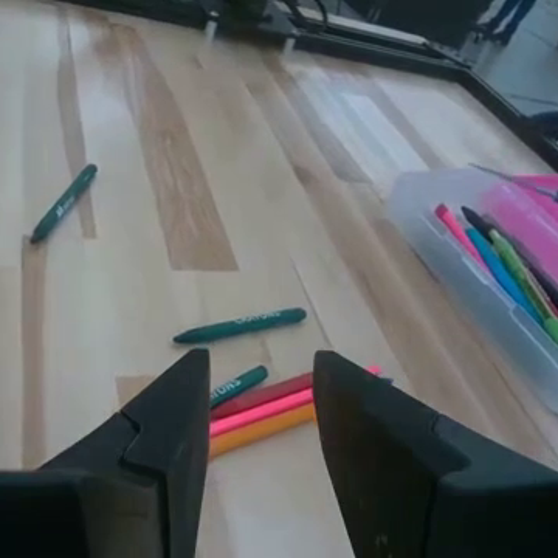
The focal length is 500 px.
A tight bounding box around the green pen at pixel x=287, y=316 must grow to also include the green crayon at pixel x=84, y=179. Which side edge has to be pushed outward, the left or right one?
1: left 2: right
1

Would pushing the green pen at pixel x=287, y=316 to the right, as seen from the camera, move it toward the green crayon at pixel x=84, y=179?
1: no 2: yes
1

